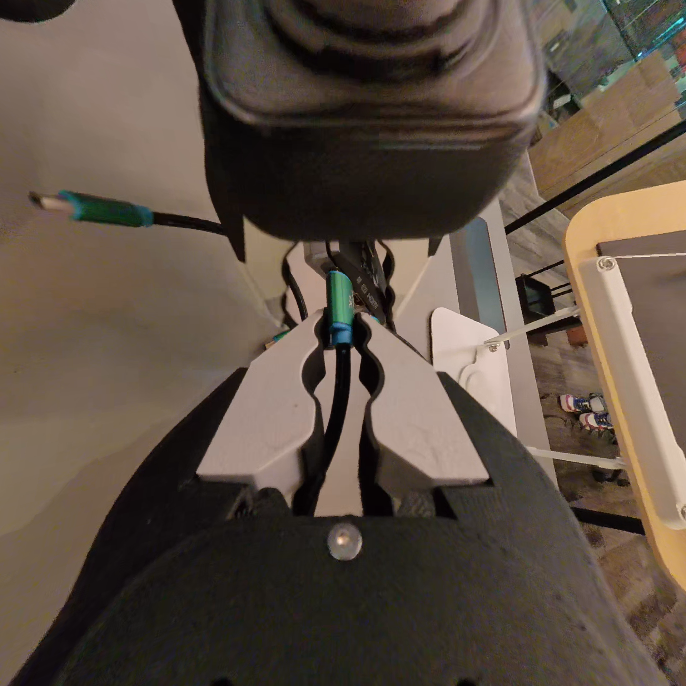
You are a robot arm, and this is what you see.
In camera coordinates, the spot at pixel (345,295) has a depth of 12.8 centimetres.
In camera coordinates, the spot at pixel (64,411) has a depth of 17.6 centimetres.
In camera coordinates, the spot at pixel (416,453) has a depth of 6.9 centimetres.
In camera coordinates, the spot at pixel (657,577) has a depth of 208.2 centimetres.
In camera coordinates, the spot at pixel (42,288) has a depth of 18.5 centimetres.
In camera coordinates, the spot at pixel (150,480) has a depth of 6.2 centimetres.
